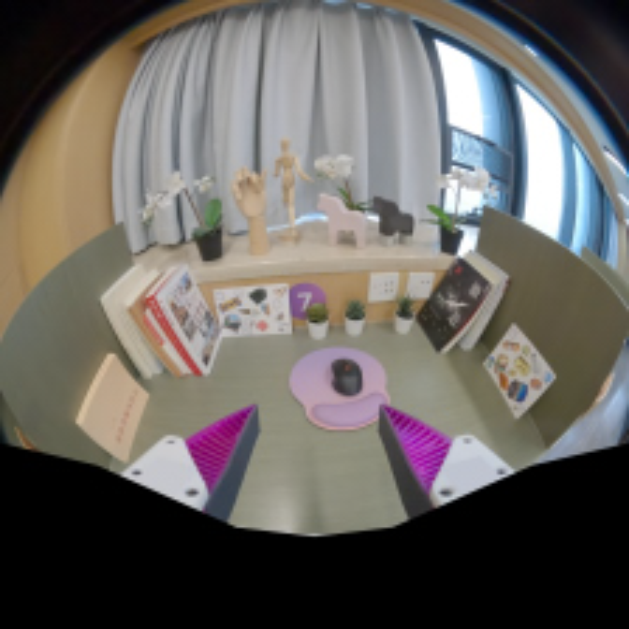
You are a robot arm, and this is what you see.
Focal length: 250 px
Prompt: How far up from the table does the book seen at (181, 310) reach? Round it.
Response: 23 cm

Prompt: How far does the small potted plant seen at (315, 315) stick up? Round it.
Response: 10 cm

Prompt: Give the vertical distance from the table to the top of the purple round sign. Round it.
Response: 14 cm

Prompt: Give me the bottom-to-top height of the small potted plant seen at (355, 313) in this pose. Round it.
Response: 9 cm

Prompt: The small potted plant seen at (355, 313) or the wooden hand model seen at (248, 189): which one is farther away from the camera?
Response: the small potted plant

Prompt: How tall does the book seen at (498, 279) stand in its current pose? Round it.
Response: 24 cm

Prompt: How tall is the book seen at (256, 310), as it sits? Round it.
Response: 14 cm

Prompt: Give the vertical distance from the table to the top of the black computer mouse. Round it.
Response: 5 cm

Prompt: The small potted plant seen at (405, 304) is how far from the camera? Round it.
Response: 67 cm

